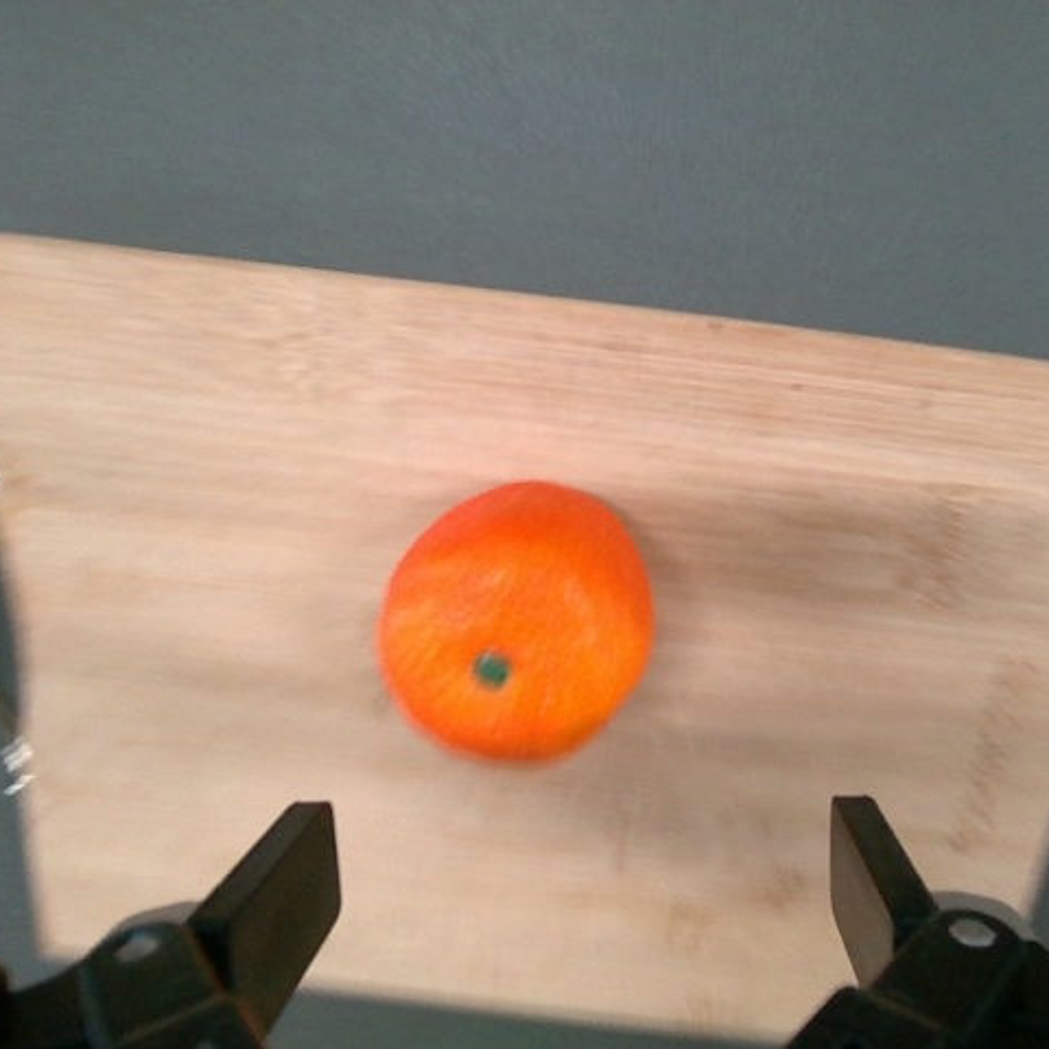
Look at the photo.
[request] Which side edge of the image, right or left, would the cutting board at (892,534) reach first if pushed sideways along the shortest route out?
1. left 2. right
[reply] 2
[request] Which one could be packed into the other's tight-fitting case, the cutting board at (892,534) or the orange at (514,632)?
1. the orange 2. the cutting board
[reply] 1
